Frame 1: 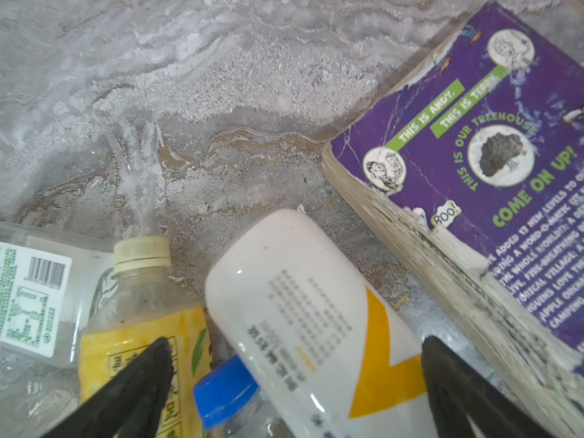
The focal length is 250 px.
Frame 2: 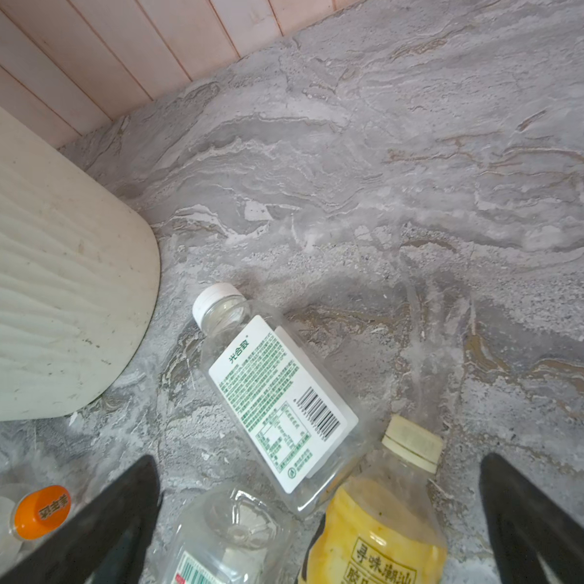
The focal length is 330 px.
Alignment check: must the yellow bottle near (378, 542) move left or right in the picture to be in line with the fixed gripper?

left

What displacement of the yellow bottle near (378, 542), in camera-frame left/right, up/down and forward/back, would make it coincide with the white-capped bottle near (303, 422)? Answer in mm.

left 36 millimeters; up 32 millimeters; forward 47 millimeters

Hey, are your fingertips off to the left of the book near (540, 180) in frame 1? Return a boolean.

true

